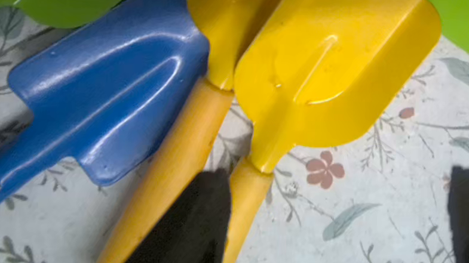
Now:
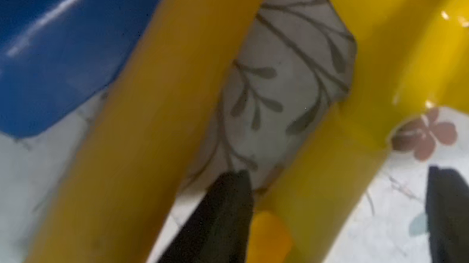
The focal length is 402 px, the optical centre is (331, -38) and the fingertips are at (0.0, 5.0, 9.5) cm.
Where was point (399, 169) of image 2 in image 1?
[313, 195]
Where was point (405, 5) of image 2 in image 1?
[278, 98]
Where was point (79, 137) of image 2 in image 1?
[132, 186]
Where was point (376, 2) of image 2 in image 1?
[263, 99]
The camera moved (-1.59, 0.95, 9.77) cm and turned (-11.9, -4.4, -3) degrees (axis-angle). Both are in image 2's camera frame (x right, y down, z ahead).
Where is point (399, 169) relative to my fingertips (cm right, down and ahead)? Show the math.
Same point in image 1: (313, 195)
Lens distortion: small, but non-square pixels can throw off triangulation
Estimated depth ≈ 10.7 cm
Right of the camera ≈ 1.8 cm
Down from the camera ≈ 5.2 cm
Offset = (right, down, depth) - fingertips = (1.8, 5.2, 10.7) - (0.0, 5.0, 9.5) = (1.8, 0.2, 1.2) cm
Between the fingers? maybe
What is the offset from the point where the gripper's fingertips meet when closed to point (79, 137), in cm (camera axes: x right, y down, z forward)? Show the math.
Same point in image 1: (132, 186)
Lens distortion: small
Corrected for the turn = (132, 186) rotated by (11.9, 4.4, 3) degrees = (175, 73)
Shift in x = 175 - 79 = 96 px
Pixels from centre = 175 - 331 = -156 px
Depth = (focal length × move right - pixels from centre × move ahead) / shift = (402 × (-1.59) - (-156) × 9.77) / 96 = (-639.18 - (-1524.12)) / 96 = 884.94 / 96 = 9.2 cm
Right of the camera ≈ -5.8 cm
Down from the camera ≈ 3.8 cm
Offset = (right, down, depth) - fingertips = (-5.8, 3.8, 9.2) - (0.0, 5.0, 9.5) = (-5.8, -1.2, -0.3) cm
Between the fingers? no
